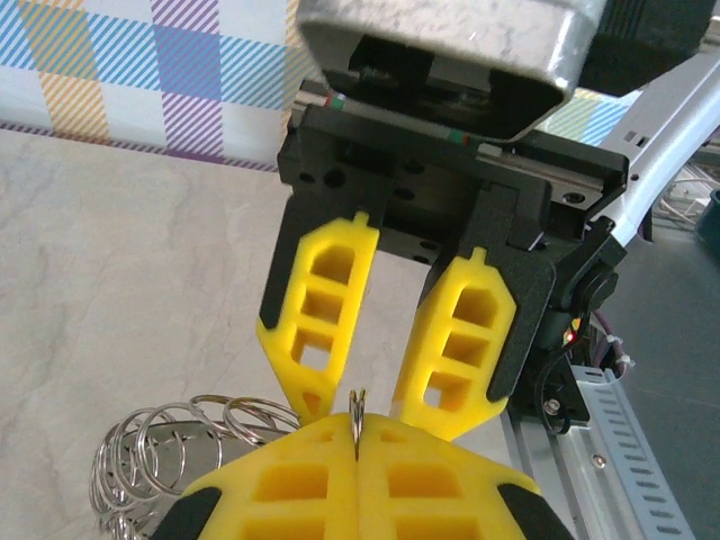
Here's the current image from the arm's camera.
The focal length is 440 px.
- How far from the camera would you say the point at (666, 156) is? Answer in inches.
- approximately 12.2 inches
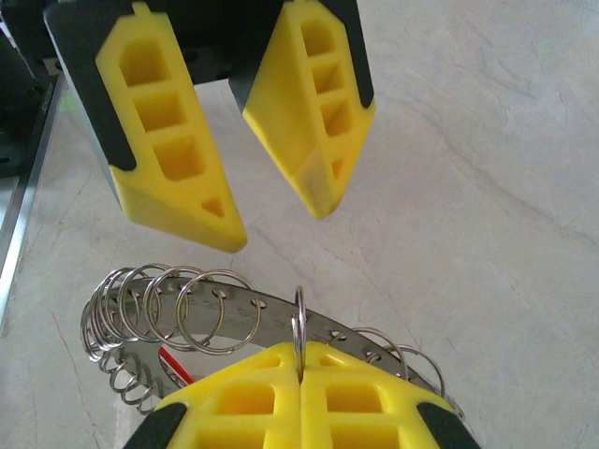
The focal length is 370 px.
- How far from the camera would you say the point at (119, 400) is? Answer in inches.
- approximately 8.1 inches
